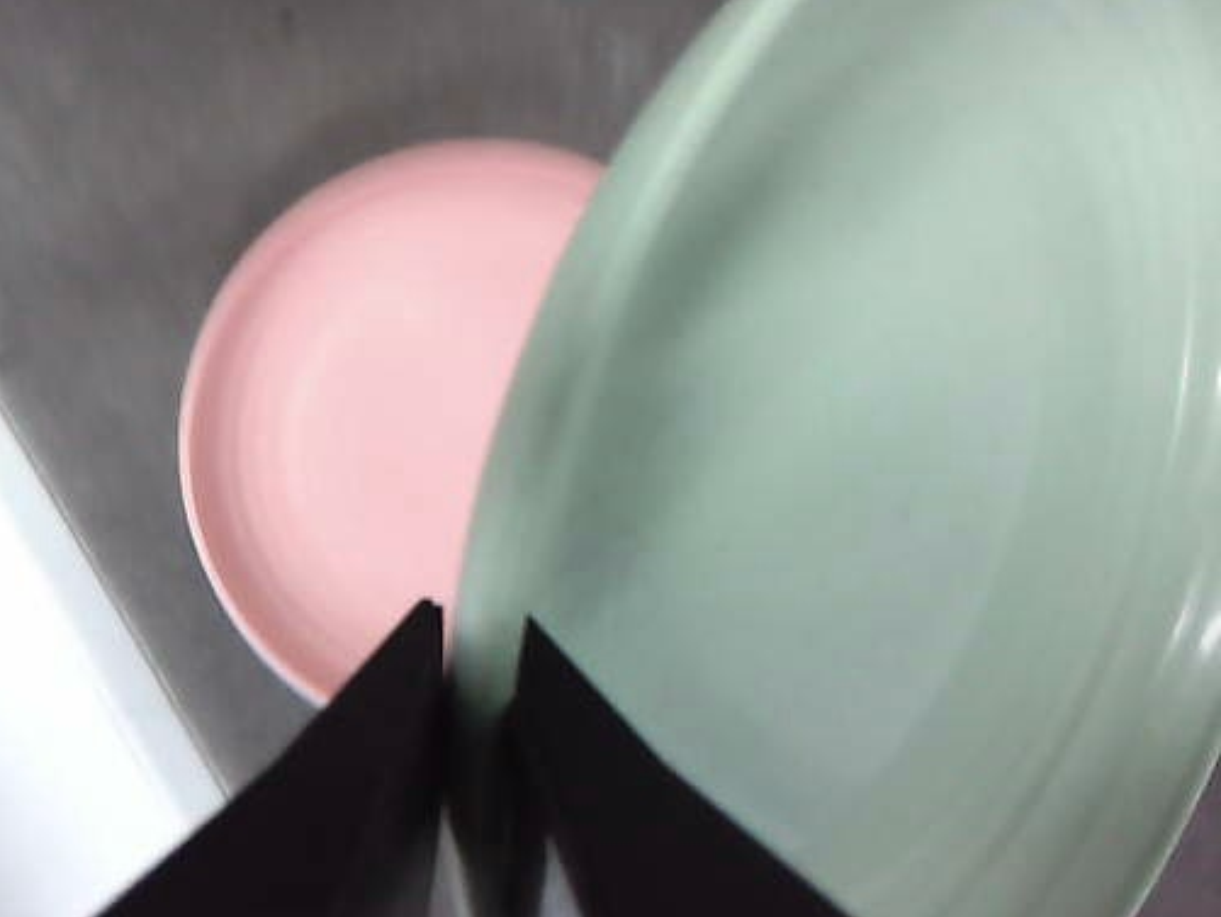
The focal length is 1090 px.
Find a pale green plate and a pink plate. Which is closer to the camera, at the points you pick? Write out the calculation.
Pale green plate: pixel (850, 487), depth ≈ 15.3 cm
Pink plate: pixel (358, 341), depth ≈ 37.7 cm
Depths: 15.3 < 37.7
Closer: pale green plate
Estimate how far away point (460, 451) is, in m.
0.381
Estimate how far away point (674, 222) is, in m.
0.118
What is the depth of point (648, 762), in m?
0.085
